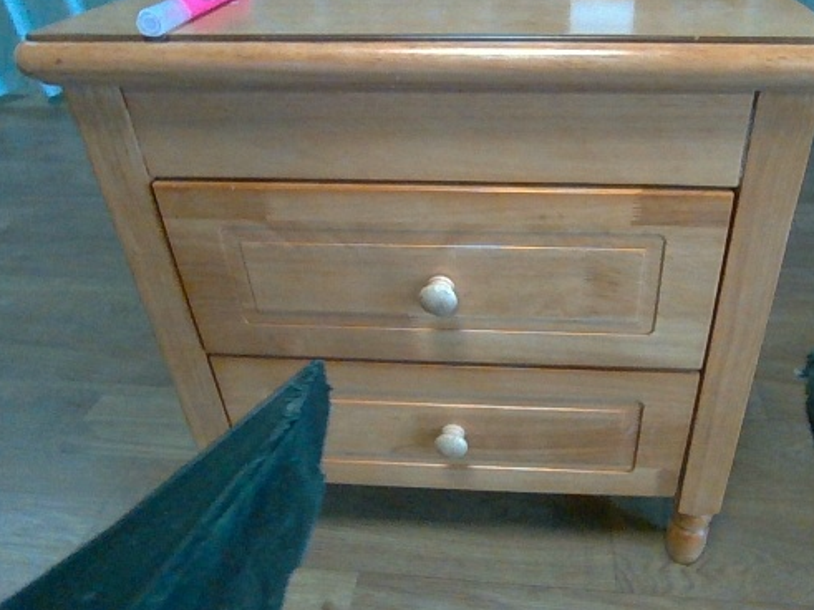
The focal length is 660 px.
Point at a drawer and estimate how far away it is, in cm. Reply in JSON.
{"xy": [295, 271], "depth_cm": 44.9}
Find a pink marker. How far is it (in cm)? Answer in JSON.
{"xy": [171, 14], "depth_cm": 38.0}
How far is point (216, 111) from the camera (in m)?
0.391
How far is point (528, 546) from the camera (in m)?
0.633
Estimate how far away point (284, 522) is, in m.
0.088
